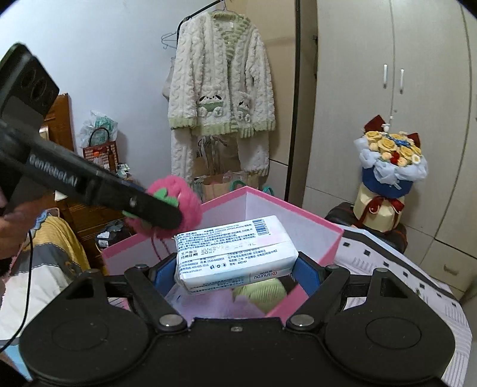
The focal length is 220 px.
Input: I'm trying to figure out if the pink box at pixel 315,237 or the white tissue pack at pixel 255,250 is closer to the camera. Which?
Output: the white tissue pack
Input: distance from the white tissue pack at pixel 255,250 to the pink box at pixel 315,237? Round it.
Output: 24 cm
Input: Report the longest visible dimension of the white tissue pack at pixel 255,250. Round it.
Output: 7 cm
